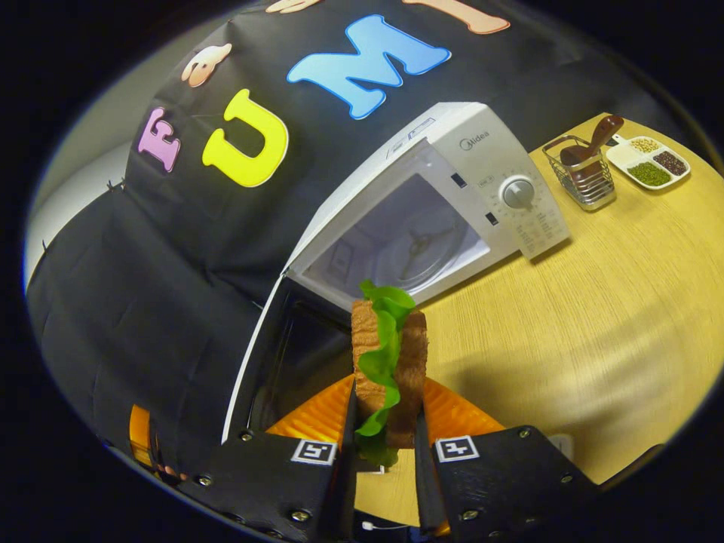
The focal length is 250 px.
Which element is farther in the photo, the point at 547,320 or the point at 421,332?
the point at 547,320

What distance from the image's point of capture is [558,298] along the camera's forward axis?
9.06 inches

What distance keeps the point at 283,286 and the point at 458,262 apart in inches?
11.06

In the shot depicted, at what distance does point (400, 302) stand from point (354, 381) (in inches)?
2.20

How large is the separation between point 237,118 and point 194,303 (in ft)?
3.384

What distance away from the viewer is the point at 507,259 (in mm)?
336

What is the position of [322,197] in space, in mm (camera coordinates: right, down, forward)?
(-118, -243, 671)

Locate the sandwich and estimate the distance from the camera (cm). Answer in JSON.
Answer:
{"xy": [388, 362], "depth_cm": 10.7}

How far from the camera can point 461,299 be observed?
1.218 ft

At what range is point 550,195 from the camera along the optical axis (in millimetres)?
213

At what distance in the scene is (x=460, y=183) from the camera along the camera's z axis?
25.2 centimetres

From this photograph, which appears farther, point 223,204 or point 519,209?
point 223,204

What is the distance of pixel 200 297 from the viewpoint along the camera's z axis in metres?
1.069

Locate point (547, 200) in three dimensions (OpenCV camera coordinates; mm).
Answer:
(222, -100, 219)

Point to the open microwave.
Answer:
(424, 219)

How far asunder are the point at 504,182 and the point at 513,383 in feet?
0.864

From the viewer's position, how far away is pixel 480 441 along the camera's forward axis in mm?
56

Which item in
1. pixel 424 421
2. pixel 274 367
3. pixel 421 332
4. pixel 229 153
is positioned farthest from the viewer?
pixel 229 153

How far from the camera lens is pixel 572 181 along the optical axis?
227mm
